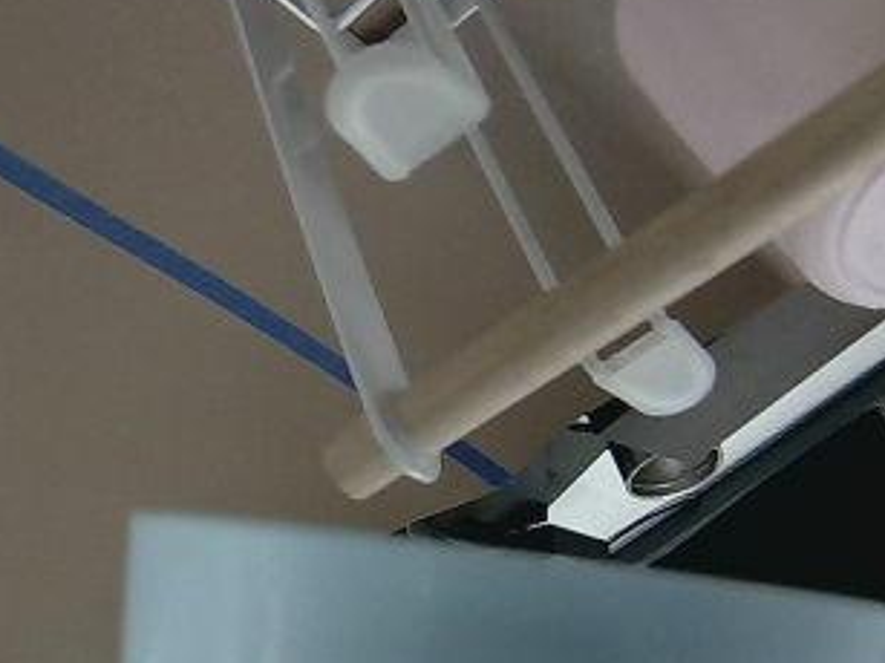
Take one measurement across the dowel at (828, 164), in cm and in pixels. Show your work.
True size ≈ 1.3 cm
Edges: (800, 121), (845, 188)
Size in the image = √((845 − 800)² + (188 − 121)²) = 81 px
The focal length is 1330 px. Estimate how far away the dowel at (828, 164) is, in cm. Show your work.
Depth = focal length × true size / size in the image = 1330 × 1.3 / 81 = 21.3 cm
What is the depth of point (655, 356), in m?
0.274
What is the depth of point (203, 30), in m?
0.377
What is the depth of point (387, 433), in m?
0.243
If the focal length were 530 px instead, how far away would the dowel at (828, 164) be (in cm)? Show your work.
Depth = focal length × true size / size in the image = 530 × 1.3 / 81 = 8.5 cm
